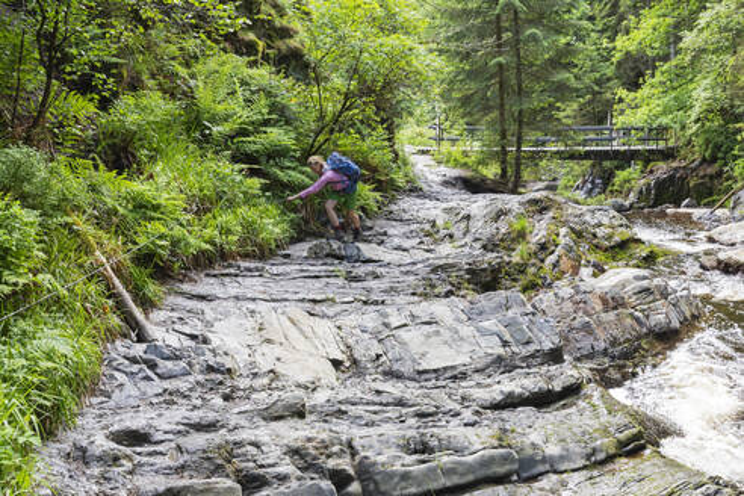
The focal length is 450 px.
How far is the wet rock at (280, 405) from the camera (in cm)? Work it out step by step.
Edge pixels: (261, 411), (306, 408)
True span ≈ 33.4 cm
Apparent span = sqrt((306 - 261)^2 + (411 - 408)^2) = 45 px
Distance from the camera = focal length * true span / apparent span = 450 * 33.4 / 45 = 334.0 cm
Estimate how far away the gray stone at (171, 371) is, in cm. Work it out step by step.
Edge pixels: (153, 370), (190, 370)
True span ≈ 30.4 cm
Apparent span = 190 - 153 = 37 px
Distance from the camera = focal length * true span / apparent span = 450 * 30.4 / 37 = 369.7 cm
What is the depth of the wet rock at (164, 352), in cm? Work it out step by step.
Edge pixels: (145, 346), (181, 358)
True span ≈ 31.9 cm
Apparent span = sqrt((181 - 145)^2 + (358 - 346)^2) = 38 px
Distance from the camera = focal length * true span / apparent span = 450 * 31.9 / 38 = 377.8 cm
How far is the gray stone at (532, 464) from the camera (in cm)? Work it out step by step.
Edge pixels: (518, 469), (550, 469)
True span ≈ 22.3 cm
Apparent span = 550 - 518 = 32 px
Distance from the camera = focal length * true span / apparent span = 450 * 22.3 / 32 = 313.6 cm
